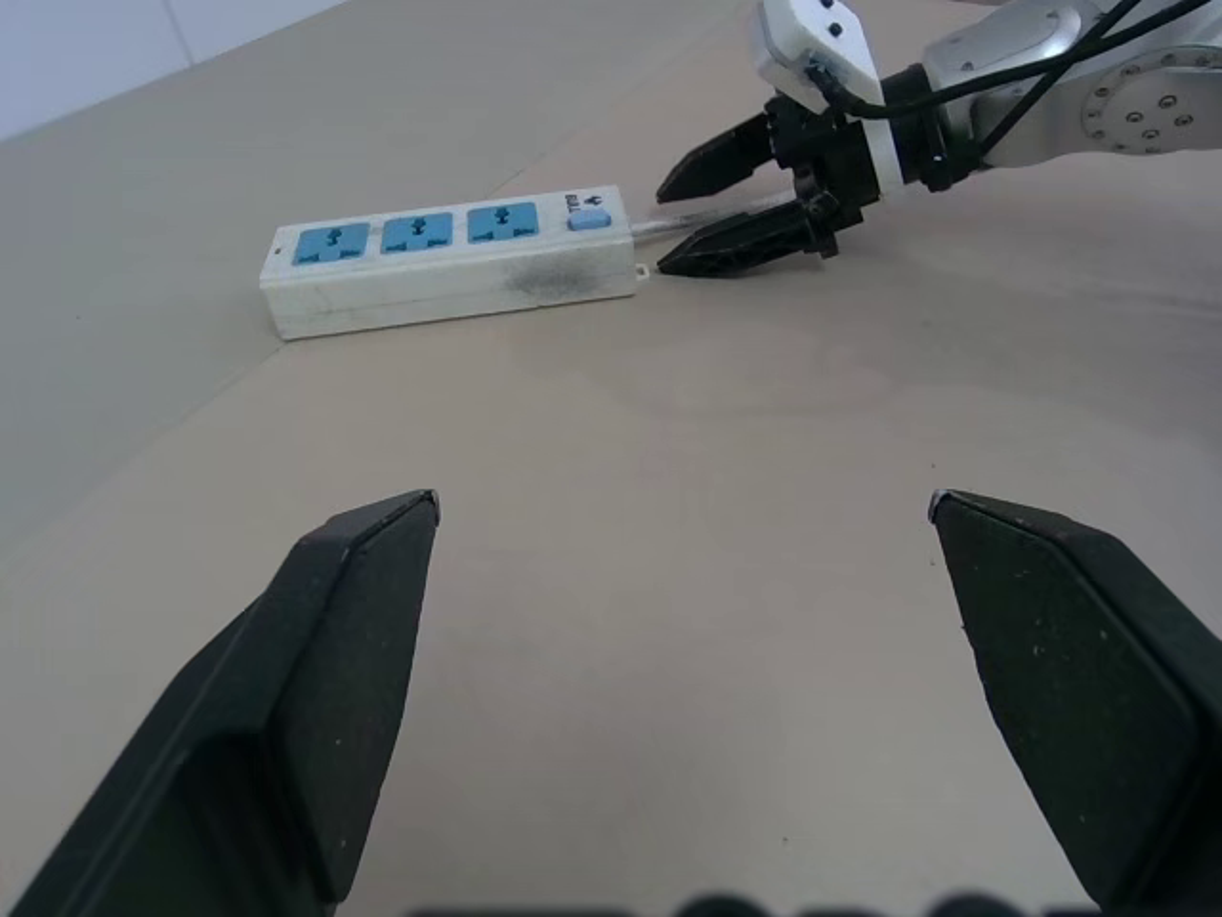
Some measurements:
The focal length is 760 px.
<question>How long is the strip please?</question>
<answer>It's 6.7 inches long.</answer>
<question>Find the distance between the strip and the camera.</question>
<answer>Depth: 13.7 inches.</answer>
